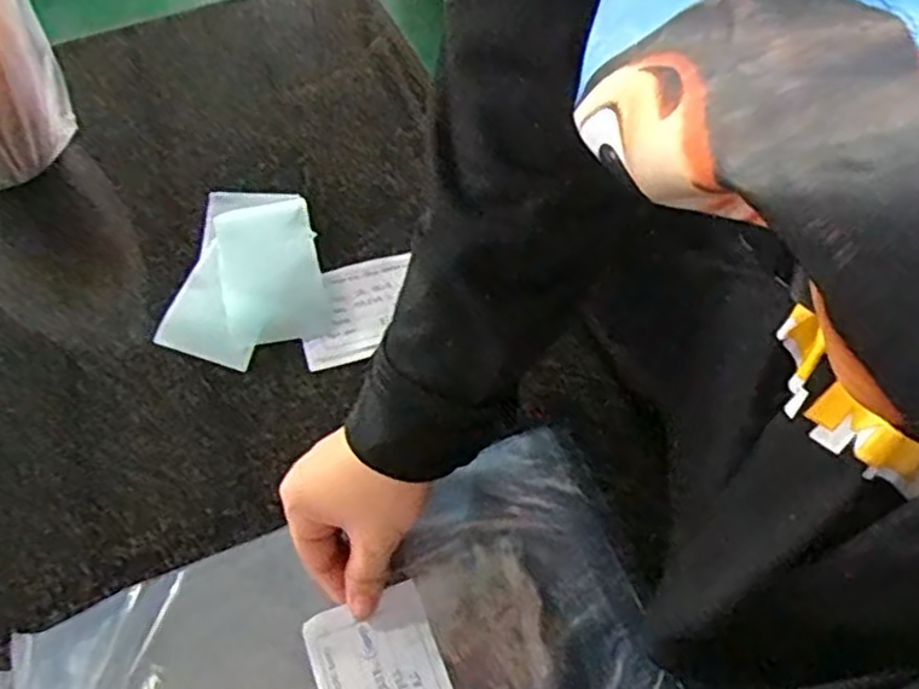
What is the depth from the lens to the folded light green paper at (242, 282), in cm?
50.2
